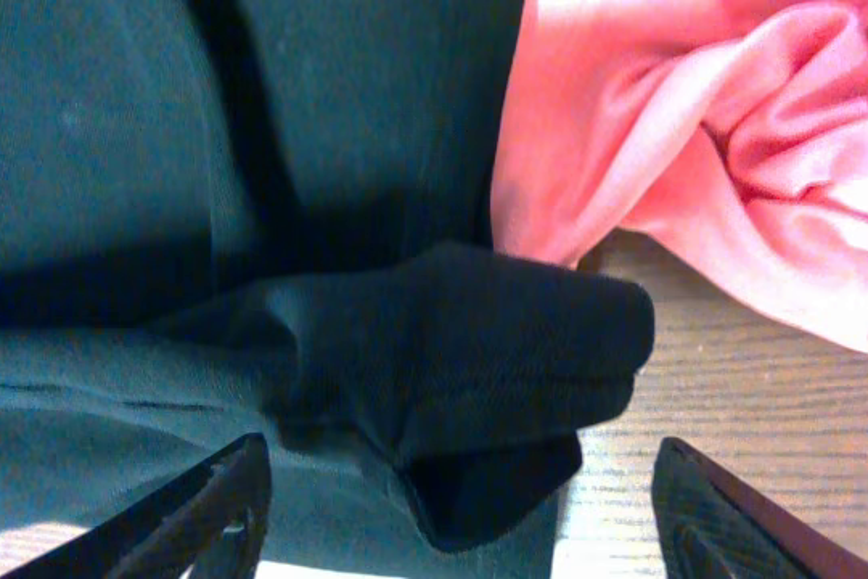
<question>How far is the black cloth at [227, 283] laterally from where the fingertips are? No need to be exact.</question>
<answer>Left 66 millimetres</answer>
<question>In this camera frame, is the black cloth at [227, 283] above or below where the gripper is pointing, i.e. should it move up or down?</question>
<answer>Up</answer>
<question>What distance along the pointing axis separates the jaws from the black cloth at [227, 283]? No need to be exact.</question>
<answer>60 millimetres</answer>
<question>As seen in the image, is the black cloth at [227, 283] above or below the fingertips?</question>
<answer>Above</answer>
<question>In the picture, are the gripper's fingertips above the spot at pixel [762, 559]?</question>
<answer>Yes</answer>
